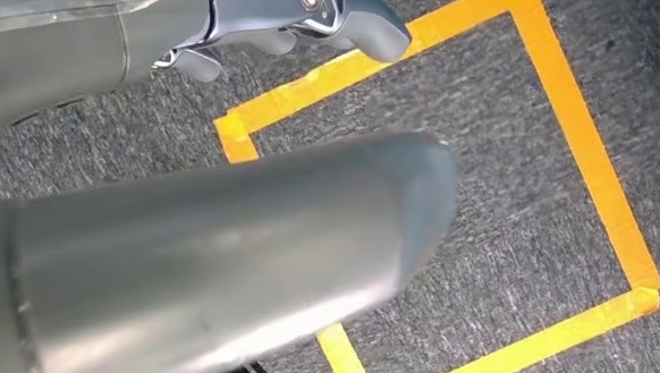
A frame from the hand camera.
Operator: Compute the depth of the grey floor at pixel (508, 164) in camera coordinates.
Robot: 0.659 metres
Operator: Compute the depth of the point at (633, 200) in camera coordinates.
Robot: 0.693 metres
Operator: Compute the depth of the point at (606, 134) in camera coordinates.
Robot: 0.673 metres
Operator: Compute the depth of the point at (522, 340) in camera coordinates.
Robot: 0.701 metres
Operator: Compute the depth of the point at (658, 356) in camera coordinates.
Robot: 0.737 metres
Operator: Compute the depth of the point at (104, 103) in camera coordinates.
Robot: 0.614 metres
